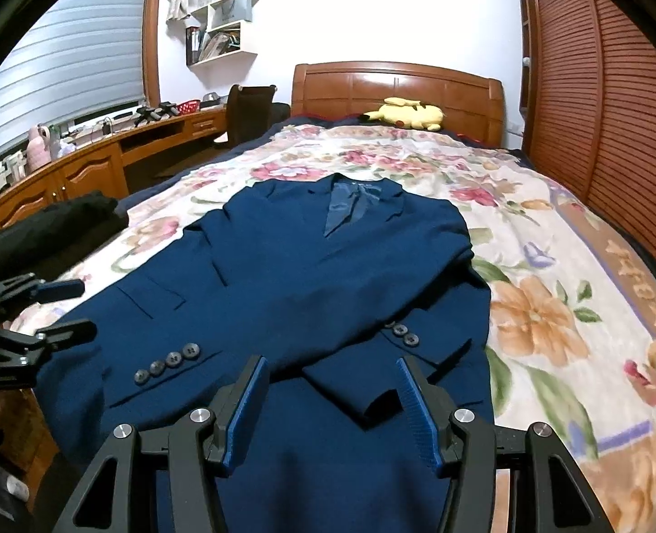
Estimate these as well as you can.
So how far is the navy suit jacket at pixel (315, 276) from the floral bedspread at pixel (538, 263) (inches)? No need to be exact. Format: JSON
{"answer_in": 12}
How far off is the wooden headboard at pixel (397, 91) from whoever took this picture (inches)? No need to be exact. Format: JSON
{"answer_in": 55}
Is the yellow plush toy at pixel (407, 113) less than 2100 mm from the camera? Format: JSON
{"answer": true}
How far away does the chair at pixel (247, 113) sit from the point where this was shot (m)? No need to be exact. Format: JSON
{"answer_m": 1.10}
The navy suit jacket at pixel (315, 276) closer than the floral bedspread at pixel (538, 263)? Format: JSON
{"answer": true}
